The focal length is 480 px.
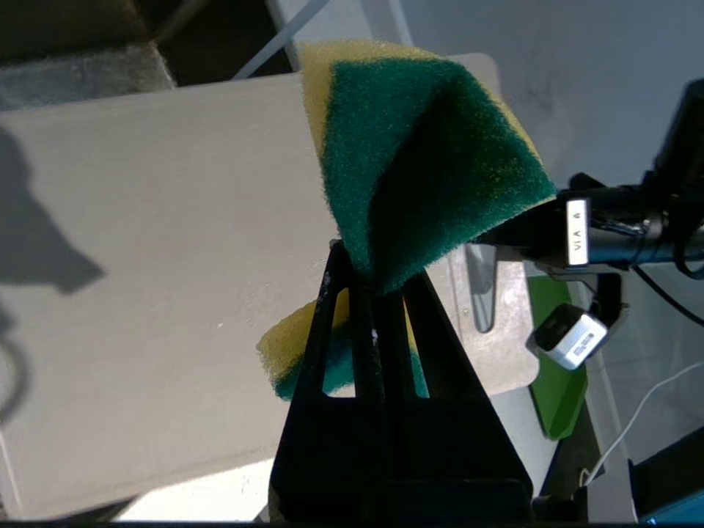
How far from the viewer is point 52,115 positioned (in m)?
0.287

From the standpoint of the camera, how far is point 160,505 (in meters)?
0.369

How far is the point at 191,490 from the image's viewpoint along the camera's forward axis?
15.25 inches

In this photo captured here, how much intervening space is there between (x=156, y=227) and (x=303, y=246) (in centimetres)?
9.9

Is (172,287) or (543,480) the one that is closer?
(172,287)

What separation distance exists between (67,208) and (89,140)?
45 mm

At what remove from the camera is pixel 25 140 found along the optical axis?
11.09 inches

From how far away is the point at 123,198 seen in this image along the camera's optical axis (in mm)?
300

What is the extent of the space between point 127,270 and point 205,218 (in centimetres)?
5.9

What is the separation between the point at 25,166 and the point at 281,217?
0.160 m

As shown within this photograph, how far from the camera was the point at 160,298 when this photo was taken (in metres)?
0.304

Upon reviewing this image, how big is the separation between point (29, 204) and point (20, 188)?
0.034ft

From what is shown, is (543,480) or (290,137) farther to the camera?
(543,480)

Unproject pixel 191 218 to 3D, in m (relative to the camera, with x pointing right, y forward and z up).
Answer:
(-0.107, 0.312, 0.030)

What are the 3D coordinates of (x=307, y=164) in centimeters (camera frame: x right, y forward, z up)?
(-3.2, 33.5, 6.9)

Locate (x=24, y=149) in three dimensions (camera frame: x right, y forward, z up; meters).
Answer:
(-0.199, 0.281, 0.069)

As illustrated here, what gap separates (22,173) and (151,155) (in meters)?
0.075

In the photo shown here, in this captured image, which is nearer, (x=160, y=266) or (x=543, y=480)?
(x=160, y=266)

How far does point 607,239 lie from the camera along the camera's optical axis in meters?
0.332

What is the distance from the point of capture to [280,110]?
0.327m

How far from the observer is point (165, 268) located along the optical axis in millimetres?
307
